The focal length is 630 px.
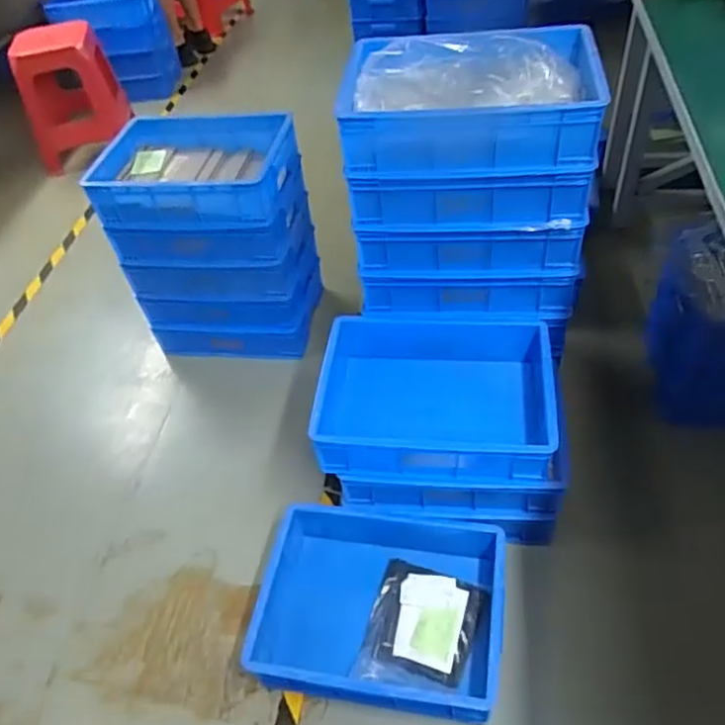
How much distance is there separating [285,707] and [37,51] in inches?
83.12

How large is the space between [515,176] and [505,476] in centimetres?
49.6

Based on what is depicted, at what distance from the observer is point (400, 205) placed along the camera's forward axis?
106.9cm

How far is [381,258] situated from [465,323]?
206 mm

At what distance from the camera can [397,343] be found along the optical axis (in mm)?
1241

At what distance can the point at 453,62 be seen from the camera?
1094mm

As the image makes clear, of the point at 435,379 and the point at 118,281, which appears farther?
the point at 118,281

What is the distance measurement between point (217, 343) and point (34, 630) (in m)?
0.726

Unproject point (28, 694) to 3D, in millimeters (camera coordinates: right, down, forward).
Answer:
(-596, 593, 1131)

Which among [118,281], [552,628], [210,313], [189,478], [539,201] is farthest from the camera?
[118,281]

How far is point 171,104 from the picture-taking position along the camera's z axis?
2641 mm

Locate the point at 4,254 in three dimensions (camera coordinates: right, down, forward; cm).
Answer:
(-115.9, -34.9, 205.4)

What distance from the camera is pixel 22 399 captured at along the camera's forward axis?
1.589 metres

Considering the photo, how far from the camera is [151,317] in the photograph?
5.213 ft

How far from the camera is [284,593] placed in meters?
1.145

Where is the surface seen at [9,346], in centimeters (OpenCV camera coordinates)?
(-96.9, -4.3, 174.1)

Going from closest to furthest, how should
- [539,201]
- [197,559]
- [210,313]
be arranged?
[539,201]
[197,559]
[210,313]

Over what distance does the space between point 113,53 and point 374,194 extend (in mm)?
1924

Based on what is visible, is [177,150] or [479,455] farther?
[177,150]

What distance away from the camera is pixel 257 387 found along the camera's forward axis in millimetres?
1552

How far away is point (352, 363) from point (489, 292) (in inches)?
11.76

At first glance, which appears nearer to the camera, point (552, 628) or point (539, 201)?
point (539, 201)

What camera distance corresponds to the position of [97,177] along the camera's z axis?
1344 mm
